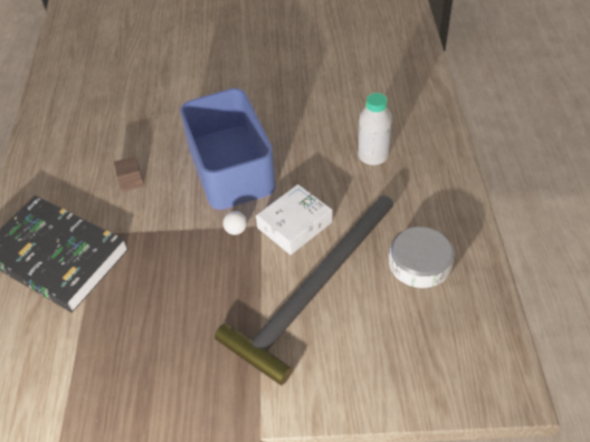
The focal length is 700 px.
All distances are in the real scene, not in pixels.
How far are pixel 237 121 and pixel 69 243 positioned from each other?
35.4cm

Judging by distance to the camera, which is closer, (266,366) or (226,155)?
(266,366)

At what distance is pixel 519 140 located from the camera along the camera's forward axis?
7.692 ft

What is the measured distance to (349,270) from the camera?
3.291 ft

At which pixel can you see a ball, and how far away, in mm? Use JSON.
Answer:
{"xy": [235, 222], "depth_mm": 1027}

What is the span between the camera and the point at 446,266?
3.152ft

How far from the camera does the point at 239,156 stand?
1.150 meters

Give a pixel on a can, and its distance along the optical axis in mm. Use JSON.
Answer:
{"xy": [421, 257], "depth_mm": 970}

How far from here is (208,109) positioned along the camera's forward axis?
1147 mm

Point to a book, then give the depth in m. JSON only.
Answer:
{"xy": [53, 252], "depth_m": 1.013}

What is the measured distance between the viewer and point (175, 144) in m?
1.180

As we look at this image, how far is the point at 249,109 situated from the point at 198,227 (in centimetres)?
20.7

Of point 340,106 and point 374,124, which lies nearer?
point 374,124

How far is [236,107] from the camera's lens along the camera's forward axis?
116.4 centimetres

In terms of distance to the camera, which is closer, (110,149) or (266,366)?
(266,366)

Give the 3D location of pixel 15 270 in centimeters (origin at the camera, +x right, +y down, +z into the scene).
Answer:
(-40.8, 7.3, 99.6)

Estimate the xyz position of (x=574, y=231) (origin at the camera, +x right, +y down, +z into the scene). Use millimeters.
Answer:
(803, 31, 2104)

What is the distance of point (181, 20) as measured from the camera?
4.605 ft

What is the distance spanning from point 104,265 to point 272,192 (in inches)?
11.08

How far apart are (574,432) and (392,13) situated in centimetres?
107.9

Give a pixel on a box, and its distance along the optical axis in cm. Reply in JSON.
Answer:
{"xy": [294, 219], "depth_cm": 102.6}
